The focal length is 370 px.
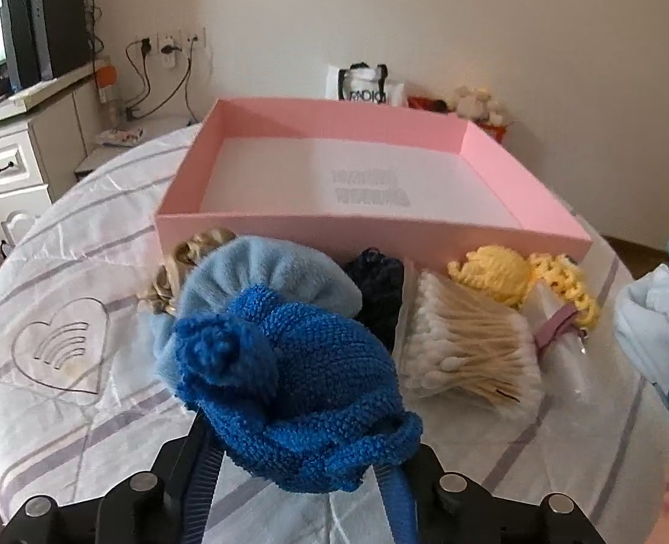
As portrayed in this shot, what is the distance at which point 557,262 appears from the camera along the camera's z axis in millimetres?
251

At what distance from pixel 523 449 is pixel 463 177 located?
0.329m

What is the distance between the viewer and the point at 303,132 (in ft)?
1.442

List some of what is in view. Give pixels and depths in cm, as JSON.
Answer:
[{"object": "knit hat", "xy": [293, 376], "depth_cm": 9.2}]

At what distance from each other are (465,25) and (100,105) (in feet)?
5.504

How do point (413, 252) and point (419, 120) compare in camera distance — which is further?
point (419, 120)

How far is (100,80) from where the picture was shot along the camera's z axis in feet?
4.548

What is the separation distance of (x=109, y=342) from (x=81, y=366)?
0.85 inches

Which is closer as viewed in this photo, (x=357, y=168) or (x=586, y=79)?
(x=357, y=168)

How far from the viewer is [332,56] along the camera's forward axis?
4.955 feet

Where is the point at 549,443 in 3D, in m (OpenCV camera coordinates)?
(0.118, 0.087, 0.170)

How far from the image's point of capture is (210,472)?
86 mm

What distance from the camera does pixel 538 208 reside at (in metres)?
0.328

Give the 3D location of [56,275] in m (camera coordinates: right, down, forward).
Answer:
(-0.190, -0.003, 0.218)

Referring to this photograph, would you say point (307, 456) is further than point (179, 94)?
No

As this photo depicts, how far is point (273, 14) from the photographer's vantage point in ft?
4.494

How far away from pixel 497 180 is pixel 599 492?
1.092 feet

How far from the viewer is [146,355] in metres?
0.183
